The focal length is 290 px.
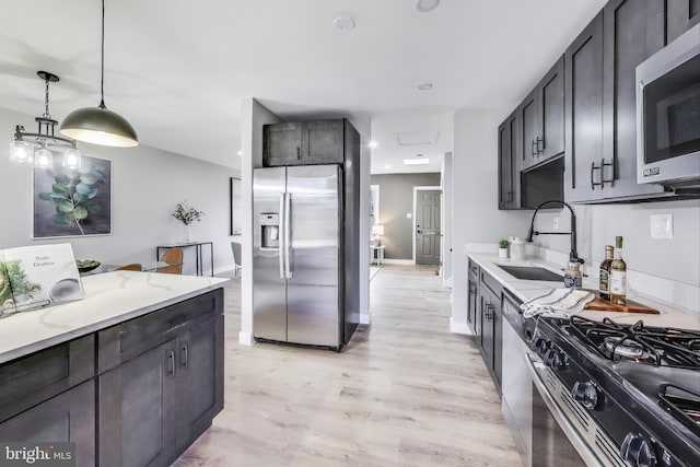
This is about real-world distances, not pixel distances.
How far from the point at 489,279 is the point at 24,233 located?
533 cm

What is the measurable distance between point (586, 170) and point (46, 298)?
8.96 ft

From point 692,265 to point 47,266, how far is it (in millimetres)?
2947

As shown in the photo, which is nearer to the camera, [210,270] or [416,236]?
[210,270]

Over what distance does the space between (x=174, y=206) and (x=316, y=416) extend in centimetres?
524

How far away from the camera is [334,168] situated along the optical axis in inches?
110

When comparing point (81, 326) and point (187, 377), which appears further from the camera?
point (187, 377)

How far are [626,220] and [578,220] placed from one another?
57 centimetres

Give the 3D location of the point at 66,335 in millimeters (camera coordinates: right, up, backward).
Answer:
(-992, -356, -1007)

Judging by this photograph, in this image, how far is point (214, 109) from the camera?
134 inches

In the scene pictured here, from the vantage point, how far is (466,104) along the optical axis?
3141 mm

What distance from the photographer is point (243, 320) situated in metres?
3.13

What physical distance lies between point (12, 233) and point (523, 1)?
5515mm

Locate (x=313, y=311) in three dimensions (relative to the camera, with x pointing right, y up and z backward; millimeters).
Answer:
(-373, -791, -2936)

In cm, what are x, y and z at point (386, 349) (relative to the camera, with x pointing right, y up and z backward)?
(38, -120, -298)

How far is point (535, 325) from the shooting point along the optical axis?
1344 millimetres

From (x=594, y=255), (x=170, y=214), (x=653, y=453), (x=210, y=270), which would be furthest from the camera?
(x=210, y=270)

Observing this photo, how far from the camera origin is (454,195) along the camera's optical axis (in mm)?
3375

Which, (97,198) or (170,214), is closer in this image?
(97,198)

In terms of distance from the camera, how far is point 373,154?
568cm

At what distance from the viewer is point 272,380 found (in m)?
2.42

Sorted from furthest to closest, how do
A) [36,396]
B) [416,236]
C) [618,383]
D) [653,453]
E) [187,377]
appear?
[416,236] > [187,377] > [36,396] > [618,383] > [653,453]

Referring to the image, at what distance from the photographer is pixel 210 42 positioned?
2057mm
